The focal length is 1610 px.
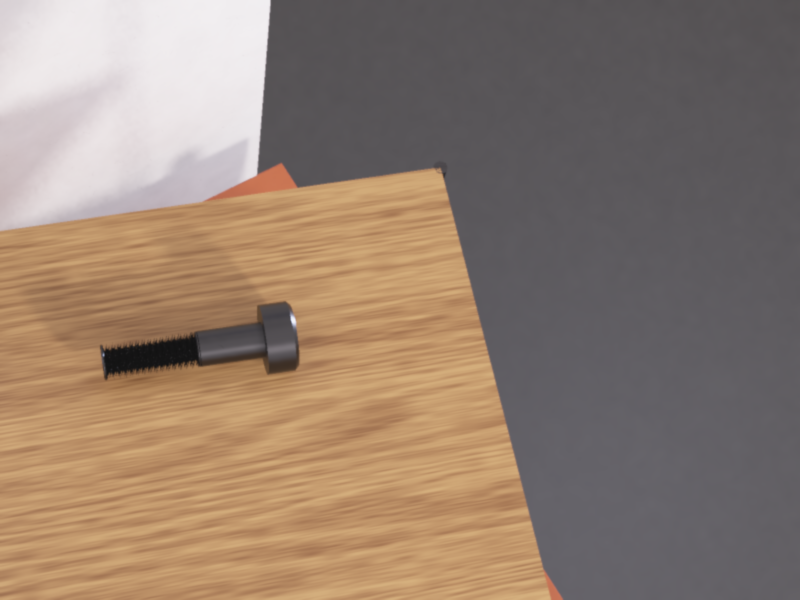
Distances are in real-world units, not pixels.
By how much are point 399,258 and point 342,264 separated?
3.3 cm

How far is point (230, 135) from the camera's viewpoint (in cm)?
157.7

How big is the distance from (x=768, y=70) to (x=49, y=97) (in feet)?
4.89

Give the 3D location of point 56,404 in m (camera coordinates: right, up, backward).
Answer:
(-0.183, -0.056, -0.854)

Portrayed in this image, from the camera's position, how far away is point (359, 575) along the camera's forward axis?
2.746 ft

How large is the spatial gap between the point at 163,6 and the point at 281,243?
466mm

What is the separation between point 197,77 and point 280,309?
0.63m

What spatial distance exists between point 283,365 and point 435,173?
0.16m

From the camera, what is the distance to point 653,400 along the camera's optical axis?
227.9 cm

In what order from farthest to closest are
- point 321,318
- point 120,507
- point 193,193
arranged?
point 193,193, point 321,318, point 120,507

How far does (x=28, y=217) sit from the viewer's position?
148.7cm

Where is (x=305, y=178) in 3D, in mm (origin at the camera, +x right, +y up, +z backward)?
(-138, 178, -2352)

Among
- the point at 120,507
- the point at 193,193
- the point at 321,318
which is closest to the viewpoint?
the point at 120,507

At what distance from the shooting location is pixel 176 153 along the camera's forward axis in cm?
154.5

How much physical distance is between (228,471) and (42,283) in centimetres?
14.8

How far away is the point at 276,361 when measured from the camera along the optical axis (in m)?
0.85

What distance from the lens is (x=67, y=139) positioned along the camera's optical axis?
1.40 meters

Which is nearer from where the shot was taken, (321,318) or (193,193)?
(321,318)

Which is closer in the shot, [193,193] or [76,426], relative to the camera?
[76,426]

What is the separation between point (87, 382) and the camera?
2.823 ft

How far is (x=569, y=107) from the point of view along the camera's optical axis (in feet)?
8.05

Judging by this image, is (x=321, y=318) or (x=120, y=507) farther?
(x=321, y=318)

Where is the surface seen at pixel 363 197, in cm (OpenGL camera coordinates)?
(-2.1, 5.9, -92.3)
